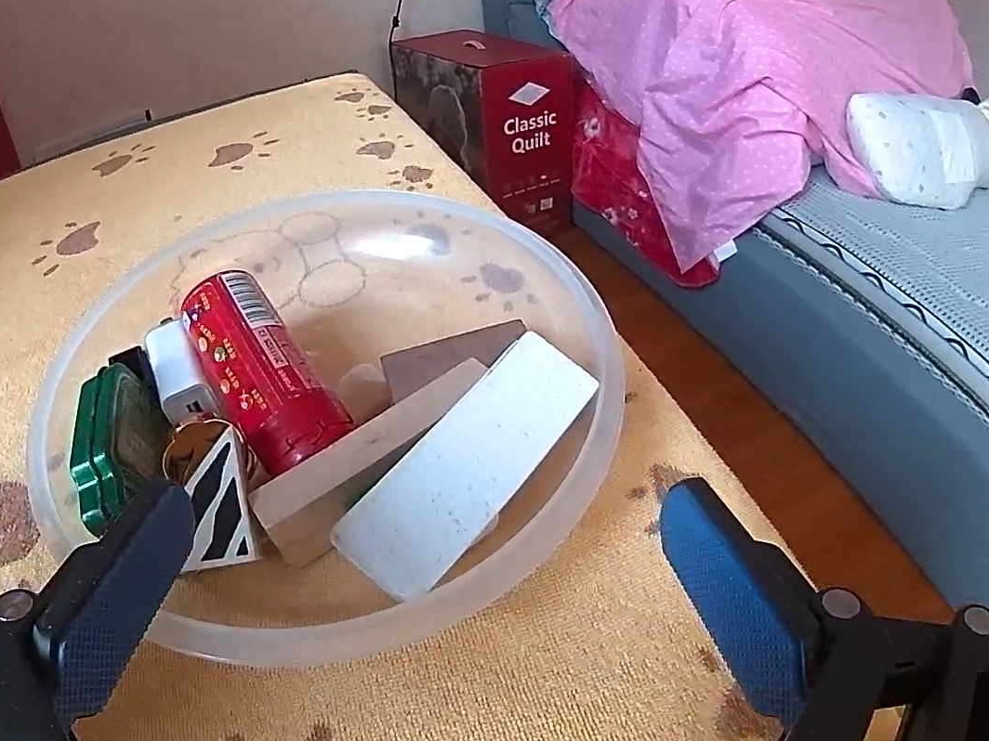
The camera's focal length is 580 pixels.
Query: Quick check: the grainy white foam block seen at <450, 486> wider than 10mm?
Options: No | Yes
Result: Yes
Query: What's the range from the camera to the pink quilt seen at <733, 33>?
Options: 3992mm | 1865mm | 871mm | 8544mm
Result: 871mm
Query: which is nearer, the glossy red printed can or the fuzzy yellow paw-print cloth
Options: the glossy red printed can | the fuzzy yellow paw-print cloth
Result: the fuzzy yellow paw-print cloth
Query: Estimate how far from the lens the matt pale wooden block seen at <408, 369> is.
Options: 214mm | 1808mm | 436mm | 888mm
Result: 214mm
